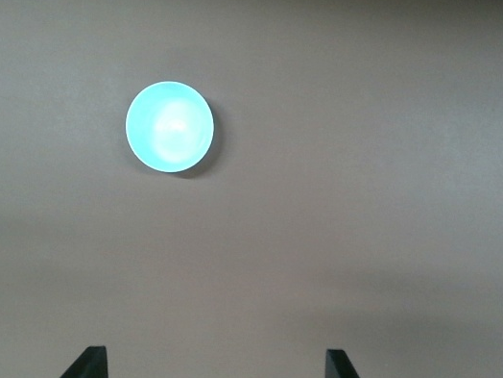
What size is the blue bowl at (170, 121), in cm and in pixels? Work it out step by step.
Real span ≈ 12.2 cm
Edges: (169, 82), (169, 171)
Span in the image = 171 − 82 = 89 px
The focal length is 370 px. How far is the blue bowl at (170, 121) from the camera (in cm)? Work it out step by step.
Depth = focal length × real span / span in the image = 370 × 12.2 / 89 = 50.7 cm
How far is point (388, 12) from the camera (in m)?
0.509
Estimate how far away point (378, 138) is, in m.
0.532
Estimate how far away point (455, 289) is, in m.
0.556
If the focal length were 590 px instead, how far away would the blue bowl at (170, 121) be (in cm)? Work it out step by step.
Depth = focal length × real span / span in the image = 590 × 12.2 / 89 = 80.9 cm
